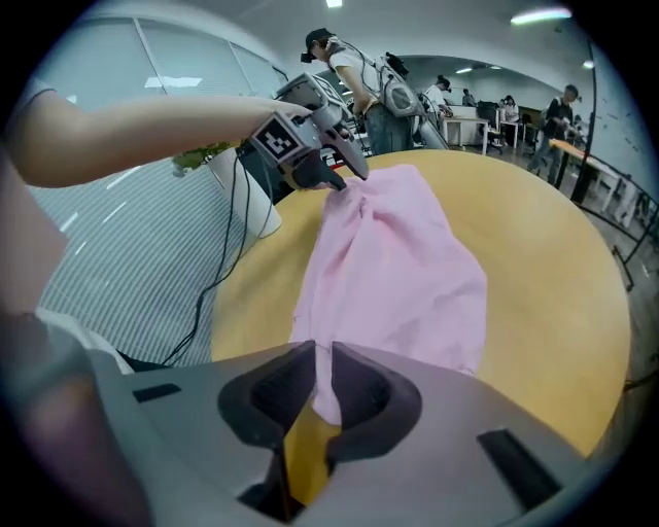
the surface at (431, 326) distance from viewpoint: 6 inches
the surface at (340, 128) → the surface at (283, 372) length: 11 inches
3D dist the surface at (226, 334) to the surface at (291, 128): 13 inches
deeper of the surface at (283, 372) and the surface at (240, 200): the surface at (240, 200)
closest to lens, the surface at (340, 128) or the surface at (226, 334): the surface at (340, 128)
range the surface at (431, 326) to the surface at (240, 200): 18 inches
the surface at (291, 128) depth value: 5 inches
